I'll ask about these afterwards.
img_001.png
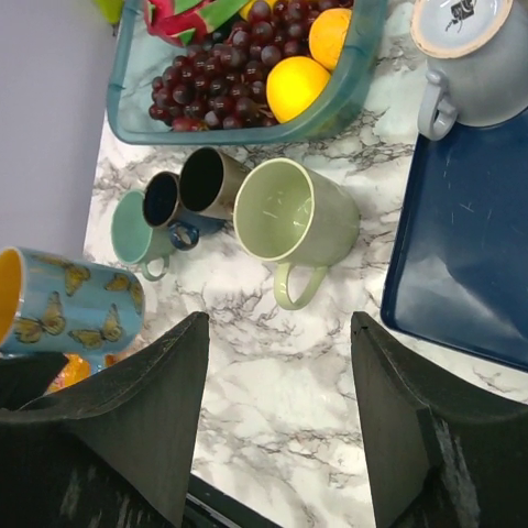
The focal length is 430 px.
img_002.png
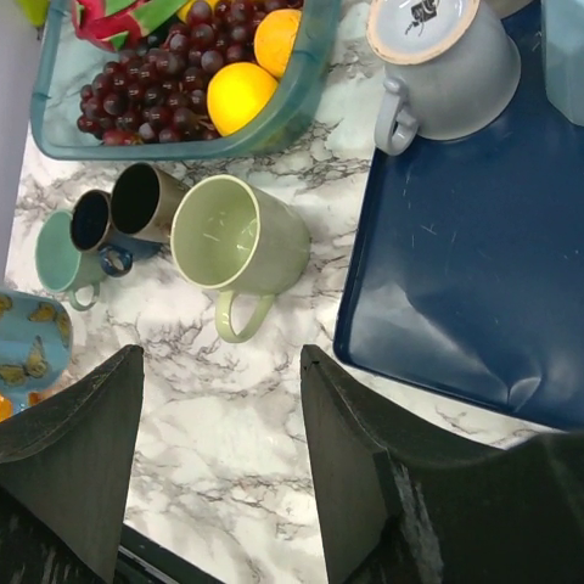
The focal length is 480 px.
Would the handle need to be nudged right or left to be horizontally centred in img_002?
left
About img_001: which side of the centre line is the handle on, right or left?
right
